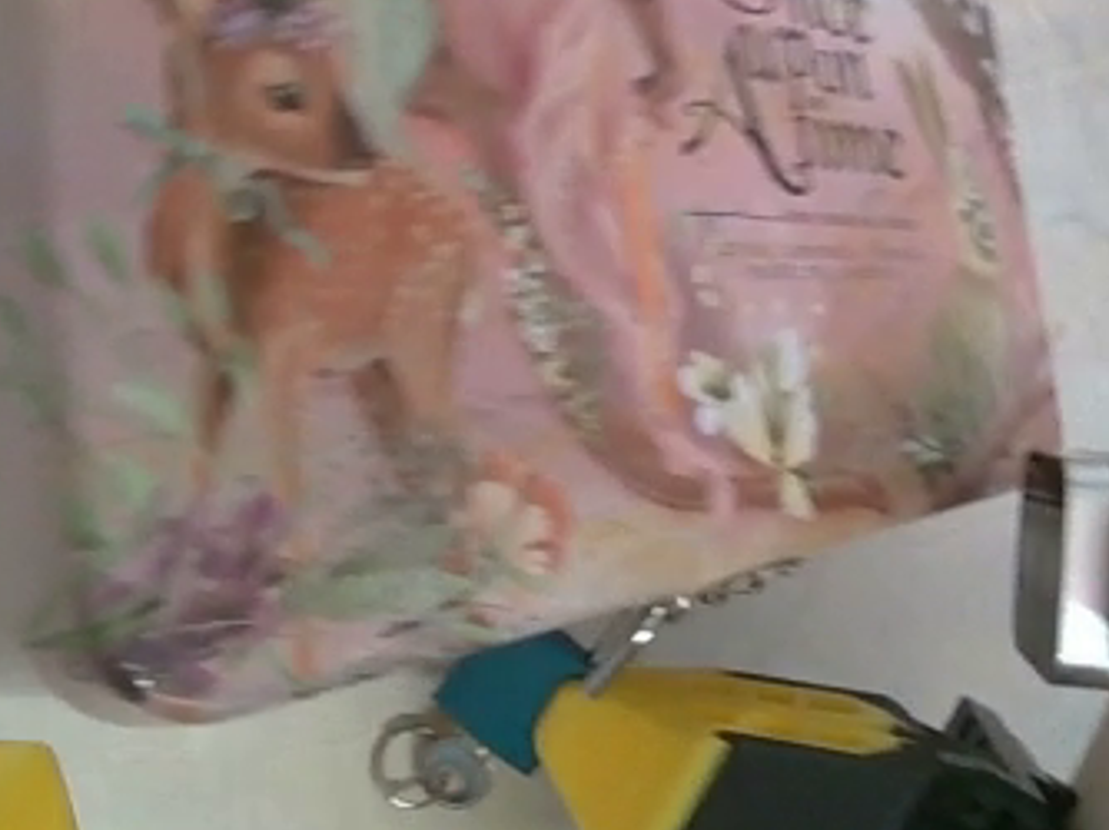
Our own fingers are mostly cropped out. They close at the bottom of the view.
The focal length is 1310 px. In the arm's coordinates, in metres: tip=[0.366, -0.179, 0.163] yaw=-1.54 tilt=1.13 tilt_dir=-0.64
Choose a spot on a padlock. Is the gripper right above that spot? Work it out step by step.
Padlock: at (509, 695)
Spot straight below the gripper: (171, 804)
Gap right in the image ≈ 0.109 m
Gap up in the image ≈ 0.017 m
Image right, in the arm's axes = (cos(yaw), sin(yaw)) = (cos(-1.54), sin(-1.54)) = (0.031, -1.000)
Image up, in the arm's axes = (-sin(yaw), cos(yaw)) = (1.000, 0.031)
Move = gap right · image right + gap up · image up = 0.109 · (0.031, -1.000) + 0.017 · (1.000, 0.031) = (0.020, -0.108) m
New position = tip + move = (0.366, -0.179) + (0.020, -0.108) = (0.386, -0.287) m
Length of the move = √(0.020² + (-0.108)²) = 0.110 m
Lined up (within 0.02 m)? 0.110 ≥ 0.02, so no
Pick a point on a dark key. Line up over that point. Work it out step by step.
Dark key: at (420, 765)
Spot straight below the gripper: (171, 804)
Gap right in the image ≈ 0.103 m
Gap up in the image ≈ 0.004 m
Image right, in the arm's axes = (cos(yaw), sin(yaw)) = (cos(-1.54), sin(-1.54)) = (0.031, -1.000)
Image up, in the arm's axes = (-sin(yaw), cos(yaw)) = (1.000, 0.031)
Move = gap right · image right + gap up · image up = 0.103 · (0.031, -1.000) + 0.004 · (1.000, 0.031) = (0.007, -0.103) m
New position = tip + move = (0.366, -0.179) + (0.007, -0.103) = (0.373, -0.282) m
Length of the move = √(0.007² + (-0.103)²) = 0.103 m
Lined up before moving (within 0.02 m)? 0.103 ≥ 0.02, so no
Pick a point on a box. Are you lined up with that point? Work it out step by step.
Box: at (396, 84)
Spot straight below the gripper: (171, 804)
Gap right in the image ≈ 0.017 m
Gap up in the image ≈ 0.087 m
Image right, in the arm's axes = (cos(yaw), sin(yaw)) = (cos(-1.54), sin(-1.54)) = (0.031, -1.000)
Image up, in the arm's axes = (-sin(yaw), cos(yaw)) = (1.000, 0.031)
Move = gap right · image right + gap up · image up = 0.017 · (0.031, -1.000) + 0.087 · (1.000, 0.031) = (0.088, -0.014) m
New position = tip + move = (0.366, -0.179) + (0.088, -0.014) = (0.454, -0.193) m
Length of the move = √(0.088² + (-0.014)²) = 0.089 m
Lined up (within 0.02 m)? 0.089 ≥ 0.02, so no
